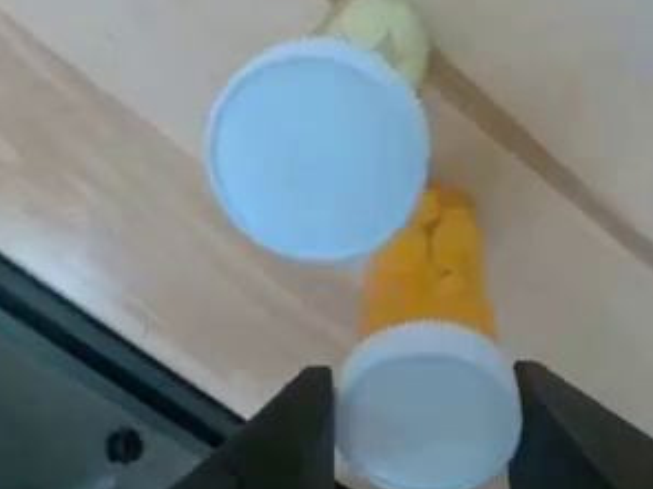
Question: Depth-wise, which is further back, pixel 25,273 or pixel 525,472?
Answer: I think pixel 25,273.

Question: Depth-wise, which is further back, pixel 204,224 or pixel 311,423?
Answer: I think pixel 204,224.

Question: Depth-wise, which is further back, pixel 222,456 or pixel 631,383?
Answer: I think pixel 631,383.

Question: How far from the camera would you say pixel 67,297 is? Use inches.
Answer: Looks like 7.1 in.

Question: need distance pixel 67,297 to pixel 222,456
Use inches.
Answer: Around 4.7 in.

Question: Compute the norm of the vector from pixel 25,273 to pixel 311,423. Use inches.
Answer: It's about 4.7 in.

Question: What distance is there between pixel 525,472 and pixel 631,383? Use inches.
Answer: Approximately 3.3 in.

